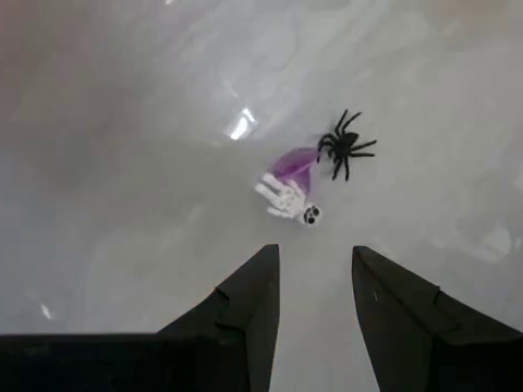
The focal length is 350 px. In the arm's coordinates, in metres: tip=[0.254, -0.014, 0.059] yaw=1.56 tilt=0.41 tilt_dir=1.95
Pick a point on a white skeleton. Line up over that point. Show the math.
White skeleton: at (288, 198)
Going straight down, the gripper lands at: (256, 215)
Offset right in the picture ~ 0.016 m
Offset up in the picture ~ 0.007 m
Picture right, in the arm's axes = (cos(yaw), sin(yaw)) = (cos(1.56), sin(1.56)) = (0.011, 1.000)
Picture up, in the arm's axes = (-sin(yaw), cos(yaw)) = (-1.000, 0.011)
Move = offset right * picture right + offset up * picture up = 0.016 * (0.011, 1.000) + 0.007 * (-1.000, 0.011) = (-0.007, 0.016) m
Target = tip + move = (0.254, -0.014) + (-0.007, 0.016) = (0.247, 0.002) m
Length of the move = sqrt((-0.007)**2 + 0.016**2) = 0.017 m
Lined up already (within 0.02 m)? 0.017 < 0.02, so yes
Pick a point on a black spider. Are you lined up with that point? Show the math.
Black spider: at (344, 144)
Going straight down, the gripper lands at: (256, 215)
Offset right in the picture ~ 0.045 m
Offset up in the picture ~ 0.033 m
Picture right, in the arm's axes = (cos(yaw), sin(yaw)) = (cos(1.56), sin(1.56)) = (0.011, 1.000)
Picture up, in the arm's axes = (-sin(yaw), cos(yaw)) = (-1.000, 0.011)
Move = offset right * picture right + offset up * picture up = 0.045 * (0.011, 1.000) + 0.033 * (-1.000, 0.011) = (-0.033, 0.045) m
Target = tip + move = (0.254, -0.014) + (-0.033, 0.045) = (0.221, 0.031) m
Length of the move = sqrt((-0.033)**2 + 0.045**2) = 0.056 m
Lined up (within 0.02 m)? 0.056 >= 0.02, so no
